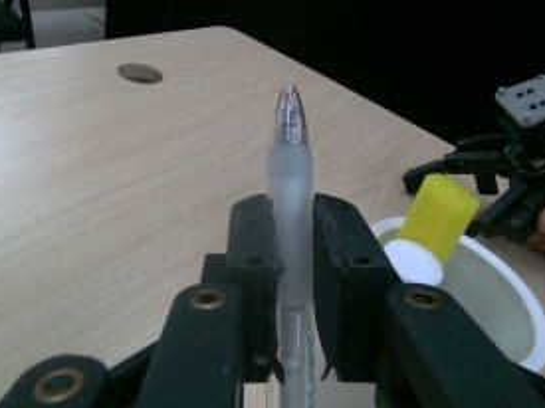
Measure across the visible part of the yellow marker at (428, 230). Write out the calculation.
Physical size ≈ 2.3 cm
Edges: (406, 216), (455, 246)
Apparent size = √((455 − 406)² + (246 − 216)²) = 57 px
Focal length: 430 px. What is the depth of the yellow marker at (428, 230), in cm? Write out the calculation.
Depth = focal length × physical size / apparent size = 430 × 2.3 / 57 = 17.4 cm
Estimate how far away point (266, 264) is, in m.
0.08
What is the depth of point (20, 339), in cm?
21.7
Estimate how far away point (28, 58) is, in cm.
43.6
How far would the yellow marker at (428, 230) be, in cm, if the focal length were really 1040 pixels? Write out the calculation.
Depth = focal length × physical size / apparent size = 1040 × 2.3 / 57 = 42.0 cm
